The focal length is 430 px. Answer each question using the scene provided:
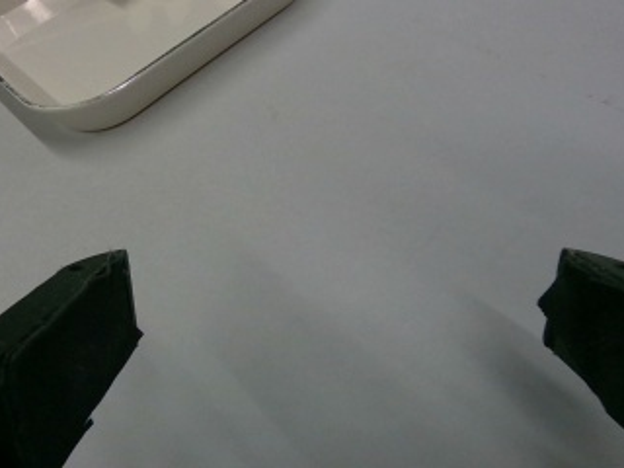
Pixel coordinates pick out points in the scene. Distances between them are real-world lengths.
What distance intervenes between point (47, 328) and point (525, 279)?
112 millimetres

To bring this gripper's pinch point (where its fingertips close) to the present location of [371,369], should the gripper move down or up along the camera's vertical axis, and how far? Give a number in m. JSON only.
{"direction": "down", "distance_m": 0.028}

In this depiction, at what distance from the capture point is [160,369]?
11.4 centimetres

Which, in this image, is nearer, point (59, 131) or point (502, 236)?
point (502, 236)

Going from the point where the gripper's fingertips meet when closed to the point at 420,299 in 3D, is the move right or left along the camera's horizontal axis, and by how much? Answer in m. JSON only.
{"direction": "right", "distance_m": 0.024}

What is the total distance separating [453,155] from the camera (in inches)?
5.61

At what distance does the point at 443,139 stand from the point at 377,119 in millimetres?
25

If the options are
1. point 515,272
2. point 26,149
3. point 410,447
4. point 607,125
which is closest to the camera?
point 410,447

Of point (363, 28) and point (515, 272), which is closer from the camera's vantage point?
point (515, 272)

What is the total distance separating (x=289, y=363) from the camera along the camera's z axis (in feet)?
0.365

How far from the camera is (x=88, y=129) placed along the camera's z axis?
0.167 metres

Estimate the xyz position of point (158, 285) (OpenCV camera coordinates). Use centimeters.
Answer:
(-4.7, 1.6, 12.9)

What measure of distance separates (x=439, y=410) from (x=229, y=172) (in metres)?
0.100

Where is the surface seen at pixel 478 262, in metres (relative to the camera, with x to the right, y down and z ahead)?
(0.047, 0.008, 0.121)

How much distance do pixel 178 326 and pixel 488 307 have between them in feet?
0.281

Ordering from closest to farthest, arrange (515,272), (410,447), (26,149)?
(410,447), (515,272), (26,149)

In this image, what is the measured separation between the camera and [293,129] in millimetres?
158

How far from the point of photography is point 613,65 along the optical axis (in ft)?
0.513

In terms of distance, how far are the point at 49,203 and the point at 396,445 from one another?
0.142m

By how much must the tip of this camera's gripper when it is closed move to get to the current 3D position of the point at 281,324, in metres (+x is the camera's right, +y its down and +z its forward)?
(-0.014, 0.019, 0.005)

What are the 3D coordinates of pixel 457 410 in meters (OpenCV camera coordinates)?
(0.034, 0.042, 0.101)

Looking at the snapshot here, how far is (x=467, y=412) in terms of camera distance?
3.95 inches

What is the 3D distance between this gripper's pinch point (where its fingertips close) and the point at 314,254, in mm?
16

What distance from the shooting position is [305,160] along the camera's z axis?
14.9 centimetres

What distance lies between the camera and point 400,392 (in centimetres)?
10.4

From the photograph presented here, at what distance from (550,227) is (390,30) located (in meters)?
0.110

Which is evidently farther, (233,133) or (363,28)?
(363,28)
